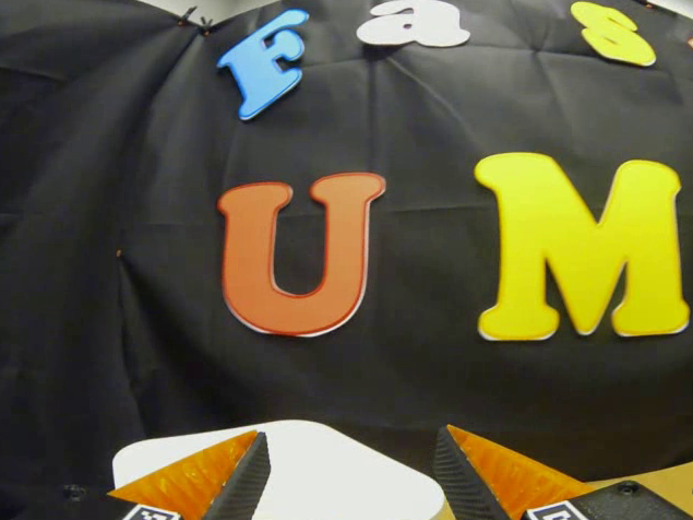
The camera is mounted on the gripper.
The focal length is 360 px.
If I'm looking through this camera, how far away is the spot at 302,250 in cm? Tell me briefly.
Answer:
Depth: 54.8 cm.
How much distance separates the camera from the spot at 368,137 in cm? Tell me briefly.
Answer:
Close to 55.3 cm.
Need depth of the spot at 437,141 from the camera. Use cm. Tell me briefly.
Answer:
Estimated at 51.3 cm.
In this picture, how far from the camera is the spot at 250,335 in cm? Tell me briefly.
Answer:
Roughly 54.9 cm.
